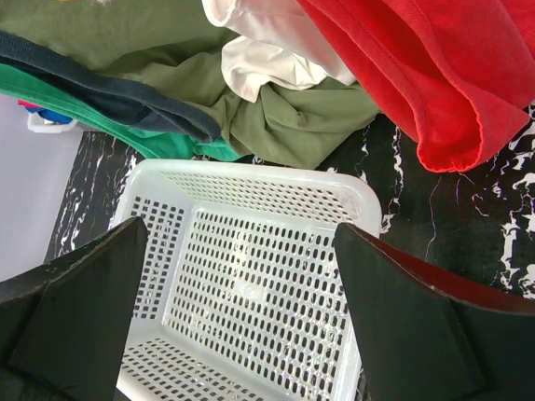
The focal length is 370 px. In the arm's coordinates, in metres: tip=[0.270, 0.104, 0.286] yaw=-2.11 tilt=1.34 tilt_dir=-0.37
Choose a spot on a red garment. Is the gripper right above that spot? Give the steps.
Red garment: at (432, 30)
Spot straight below the gripper: (407, 291)
Gap right in the picture ~ 0.084 m
Gap up in the picture ~ 0.111 m
Picture right, in the arm's axes = (cos(yaw), sin(yaw)) = (cos(-2.11), sin(-2.11)) = (-0.513, -0.858)
Picture up, in the arm's axes = (-sin(yaw), cos(yaw)) = (0.858, -0.513)
Move = gap right * picture right + gap up * picture up = 0.084 * (-0.513, -0.858) + 0.111 * (0.858, -0.513) = (0.052, -0.129) m
New position = tip + move = (0.270, 0.104) + (0.052, -0.129) = (0.322, -0.025) m
Length of the move = sqrt(0.052**2 + (-0.129)**2) = 0.139 m
Lined up (within 0.02 m)? 0.139 >= 0.02, so no
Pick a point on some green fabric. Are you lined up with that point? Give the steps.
Green fabric: at (153, 36)
Spot straight below the gripper: (407, 291)
Gap right in the picture ~ -0.100 m
Gap up in the picture ~ 0.183 m
Picture right, in the arm's axes = (cos(yaw), sin(yaw)) = (cos(-2.11), sin(-2.11)) = (-0.513, -0.858)
Picture up, in the arm's axes = (-sin(yaw), cos(yaw)) = (0.858, -0.513)
Move = gap right * picture right + gap up * picture up = -0.100 * (-0.513, -0.858) + 0.183 * (0.858, -0.513) = (0.208, -0.008) m
New position = tip + move = (0.270, 0.104) + (0.208, -0.008) = (0.478, 0.096) m
Length of the move = sqrt(0.208**2 + (-0.008)**2) = 0.208 m
Lined up (within 0.02 m)? 0.208 >= 0.02, so no
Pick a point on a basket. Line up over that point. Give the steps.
Basket: at (241, 319)
Spot straight below the gripper: (407, 291)
Gap right in the picture ~ -0.197 m
Gap up in the picture ~ -0.017 m
Picture right, in the arm's axes = (cos(yaw), sin(yaw)) = (cos(-2.11), sin(-2.11)) = (-0.513, -0.858)
Picture up, in the arm's axes = (-sin(yaw), cos(yaw)) = (0.858, -0.513)
Move = gap right * picture right + gap up * picture up = -0.197 * (-0.513, -0.858) + (-0.017) * (0.858, -0.513) = (0.086, 0.178) m
New position = tip + move = (0.270, 0.104) + (0.086, 0.178) = (0.356, 0.282) m
Length of the move = sqrt(0.086**2 + 0.178**2) = 0.198 m
Lined up to begin with (within 0.02 m)? 0.198 >= 0.02, so no
